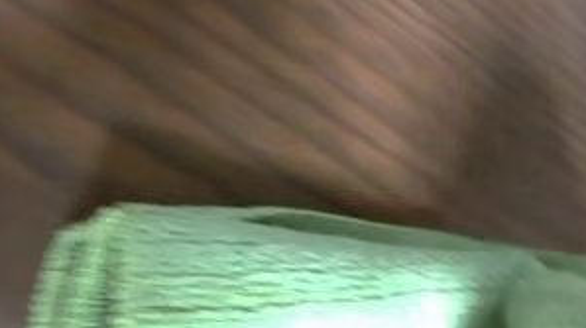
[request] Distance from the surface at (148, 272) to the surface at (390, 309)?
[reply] They're about 0.079 m apart.
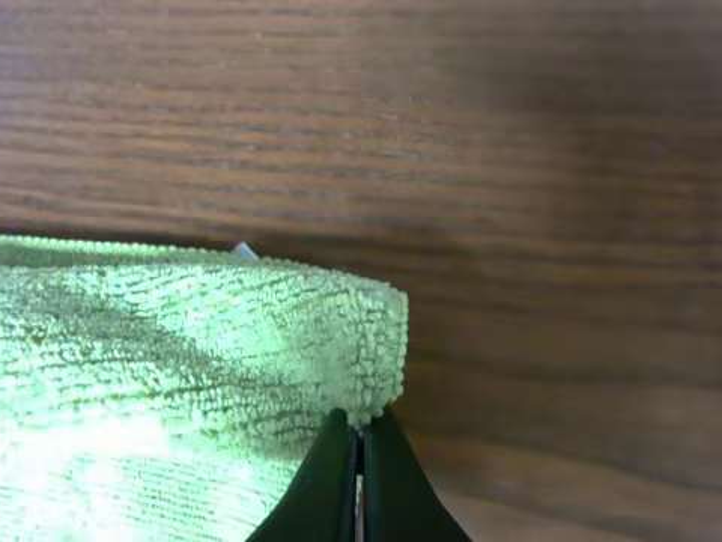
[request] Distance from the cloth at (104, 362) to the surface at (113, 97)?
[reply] They're about 0.088 m apart.
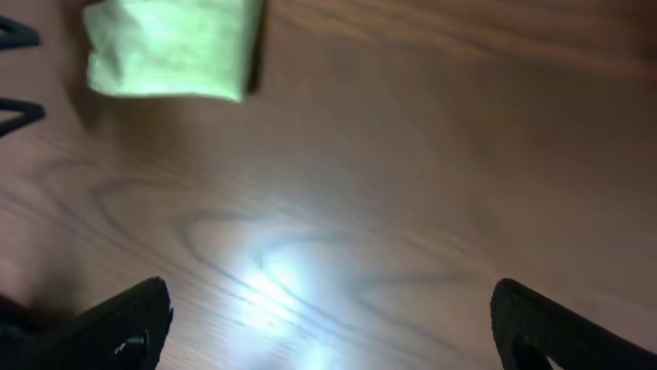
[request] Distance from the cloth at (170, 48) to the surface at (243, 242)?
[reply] They're about 0.193 m apart.
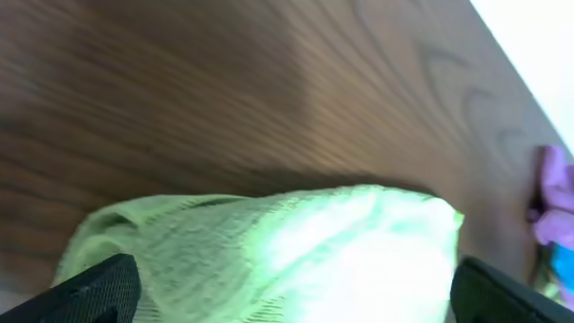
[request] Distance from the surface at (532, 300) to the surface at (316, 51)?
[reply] They're about 0.174 m apart.
